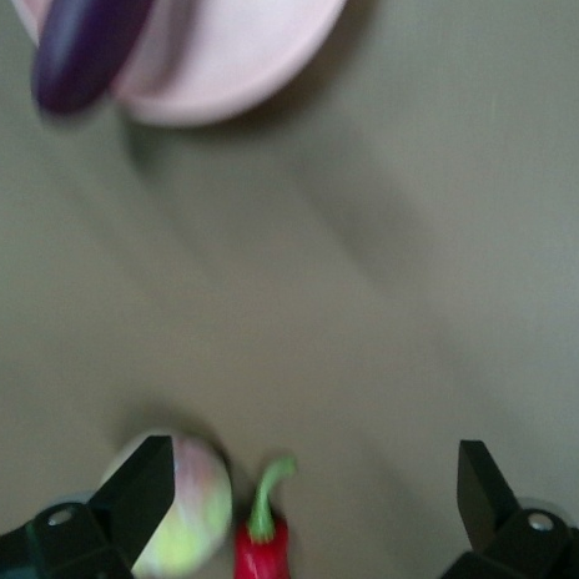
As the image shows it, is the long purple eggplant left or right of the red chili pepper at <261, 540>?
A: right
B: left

B

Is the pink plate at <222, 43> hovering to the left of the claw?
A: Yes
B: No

A

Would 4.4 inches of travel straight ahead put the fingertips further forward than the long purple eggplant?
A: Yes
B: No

A

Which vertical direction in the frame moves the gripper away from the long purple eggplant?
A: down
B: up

A

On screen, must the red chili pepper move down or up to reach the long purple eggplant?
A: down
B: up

B

